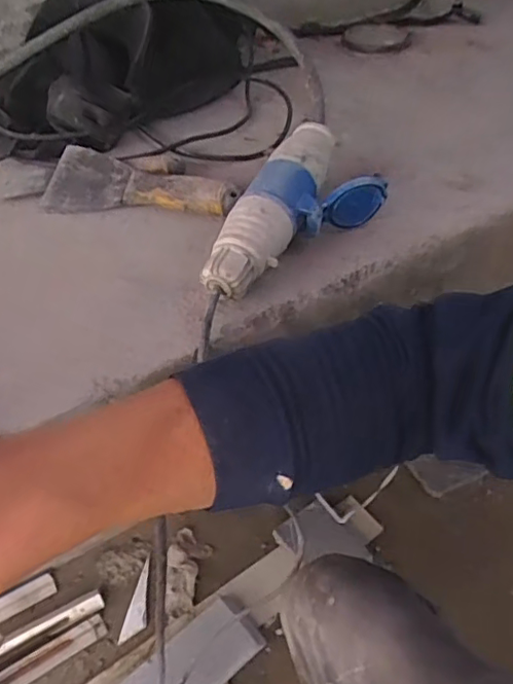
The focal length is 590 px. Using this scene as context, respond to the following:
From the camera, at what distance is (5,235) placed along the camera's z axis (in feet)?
1.674

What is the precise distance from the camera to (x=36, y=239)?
19.91 inches

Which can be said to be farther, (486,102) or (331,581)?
(486,102)

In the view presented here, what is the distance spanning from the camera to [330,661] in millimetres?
553

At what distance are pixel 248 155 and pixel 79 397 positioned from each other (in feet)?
1.030

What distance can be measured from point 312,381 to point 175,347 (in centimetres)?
14.7

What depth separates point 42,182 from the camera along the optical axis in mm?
551

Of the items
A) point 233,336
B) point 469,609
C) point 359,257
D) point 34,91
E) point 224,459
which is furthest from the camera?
point 469,609

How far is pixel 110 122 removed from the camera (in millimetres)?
587

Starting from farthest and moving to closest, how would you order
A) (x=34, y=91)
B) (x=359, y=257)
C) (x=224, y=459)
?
(x=34, y=91), (x=359, y=257), (x=224, y=459)

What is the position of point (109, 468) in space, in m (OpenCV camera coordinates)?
(-0.059, 0.051, 0.240)

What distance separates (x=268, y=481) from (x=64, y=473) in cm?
8.9

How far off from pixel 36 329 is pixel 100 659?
765 millimetres

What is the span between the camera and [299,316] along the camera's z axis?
0.423 metres

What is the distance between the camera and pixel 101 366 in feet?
1.273

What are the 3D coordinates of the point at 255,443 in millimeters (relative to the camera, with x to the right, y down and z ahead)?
(0, 44, 257)

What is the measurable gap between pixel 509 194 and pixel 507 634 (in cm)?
80.8

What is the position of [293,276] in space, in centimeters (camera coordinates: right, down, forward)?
(2.8, -4.9, 44.2)

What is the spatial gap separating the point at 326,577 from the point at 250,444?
1.314 ft

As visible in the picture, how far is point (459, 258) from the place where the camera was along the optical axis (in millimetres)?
485

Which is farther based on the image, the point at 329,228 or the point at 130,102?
the point at 130,102

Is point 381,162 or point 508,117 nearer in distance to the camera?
point 381,162

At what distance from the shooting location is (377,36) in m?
0.785
